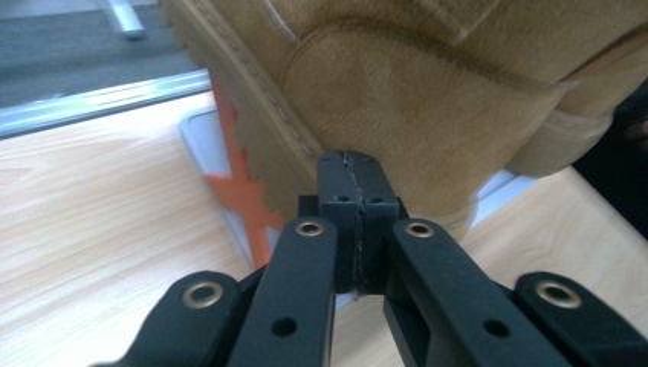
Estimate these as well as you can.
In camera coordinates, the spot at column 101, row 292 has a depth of 264 millimetres.
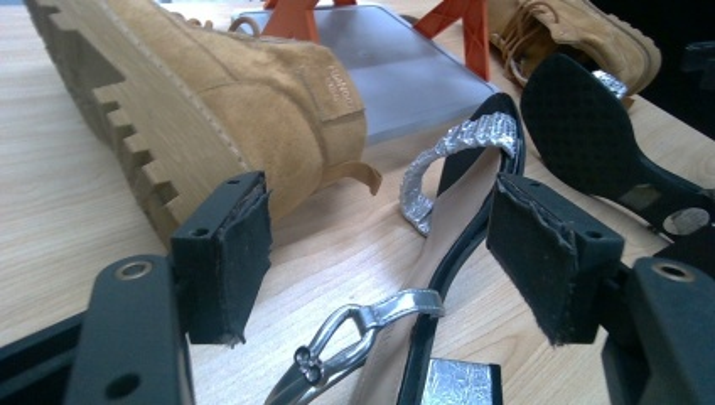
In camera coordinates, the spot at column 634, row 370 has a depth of 64 millimetres.
